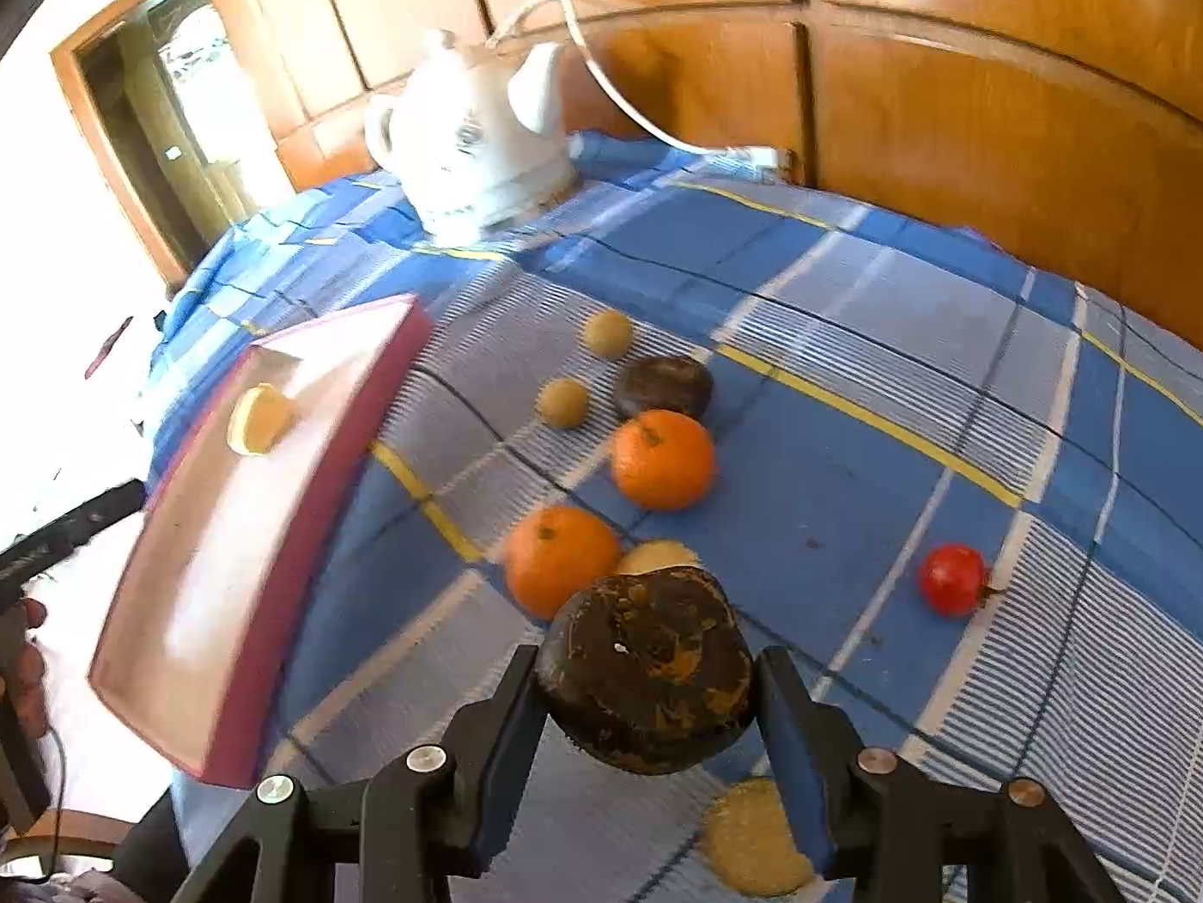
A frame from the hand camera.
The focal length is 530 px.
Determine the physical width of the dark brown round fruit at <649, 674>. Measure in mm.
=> roughly 44 millimeters
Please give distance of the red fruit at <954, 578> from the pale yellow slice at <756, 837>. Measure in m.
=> roughly 0.107 meters
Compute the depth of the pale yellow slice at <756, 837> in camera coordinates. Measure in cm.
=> roughly 12.0 centimeters
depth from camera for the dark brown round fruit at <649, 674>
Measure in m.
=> roughly 0.103 meters
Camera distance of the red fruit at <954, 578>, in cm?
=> roughly 15.9 centimeters
